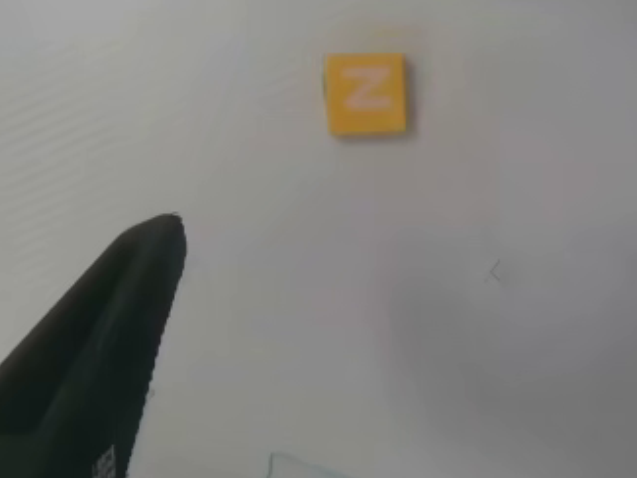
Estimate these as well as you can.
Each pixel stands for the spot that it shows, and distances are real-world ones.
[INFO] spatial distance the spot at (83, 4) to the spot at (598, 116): 21 centimetres
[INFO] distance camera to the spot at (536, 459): 28 centimetres
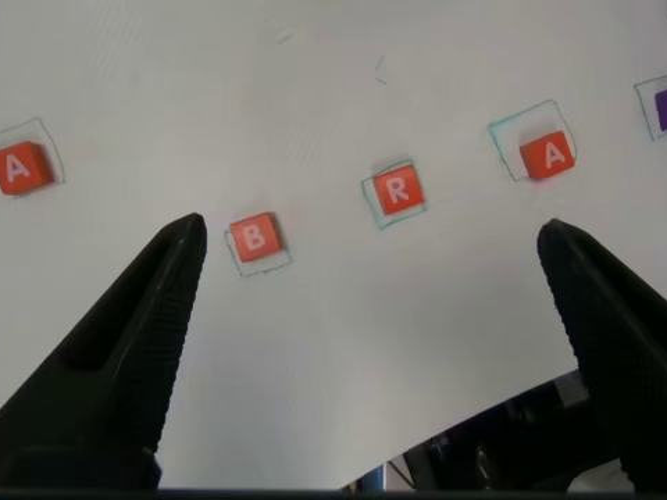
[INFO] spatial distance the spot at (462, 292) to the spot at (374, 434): 13 centimetres
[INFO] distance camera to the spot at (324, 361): 34 centimetres
